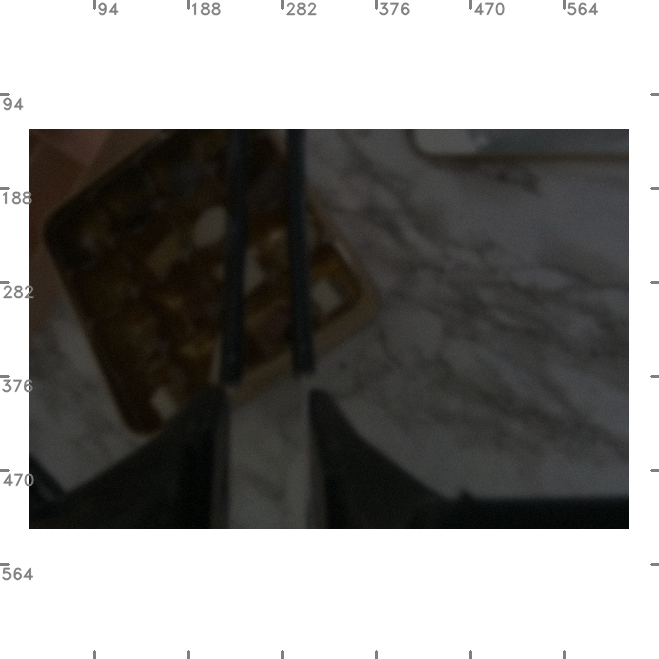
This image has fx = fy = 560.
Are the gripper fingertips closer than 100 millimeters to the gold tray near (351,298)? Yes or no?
no
